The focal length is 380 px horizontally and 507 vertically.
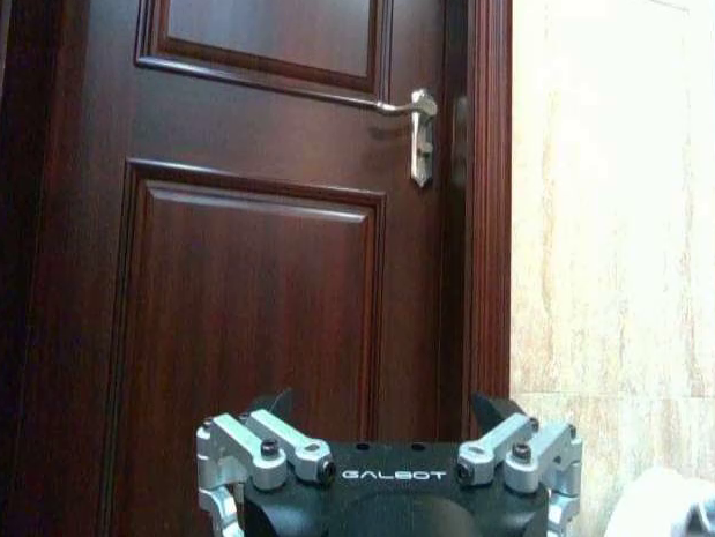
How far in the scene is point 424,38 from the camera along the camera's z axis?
763 millimetres

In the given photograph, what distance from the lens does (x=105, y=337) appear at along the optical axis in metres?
0.611

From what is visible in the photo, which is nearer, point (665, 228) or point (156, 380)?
point (156, 380)

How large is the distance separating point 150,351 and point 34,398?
0.168m

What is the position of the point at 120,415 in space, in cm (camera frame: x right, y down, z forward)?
(-37.9, 17.7, 60.6)

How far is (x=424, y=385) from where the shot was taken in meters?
0.700

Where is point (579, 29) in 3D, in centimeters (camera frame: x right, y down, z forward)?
(42.4, -34.2, 71.4)

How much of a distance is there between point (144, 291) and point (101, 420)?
0.165 m

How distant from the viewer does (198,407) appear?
631mm

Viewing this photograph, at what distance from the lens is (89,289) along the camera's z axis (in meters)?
0.613

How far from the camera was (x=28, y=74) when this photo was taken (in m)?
0.584

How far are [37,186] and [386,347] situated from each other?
1.982ft

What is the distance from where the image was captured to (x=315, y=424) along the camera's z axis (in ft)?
2.186

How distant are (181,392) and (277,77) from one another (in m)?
0.448

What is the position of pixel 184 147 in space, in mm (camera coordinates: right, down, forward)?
(-299, -157, 658)

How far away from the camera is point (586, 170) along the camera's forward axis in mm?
687

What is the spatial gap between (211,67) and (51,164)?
0.930 ft

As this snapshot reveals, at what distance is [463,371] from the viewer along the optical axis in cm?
61.9

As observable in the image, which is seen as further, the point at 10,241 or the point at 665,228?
the point at 665,228

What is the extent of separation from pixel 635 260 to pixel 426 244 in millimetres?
389
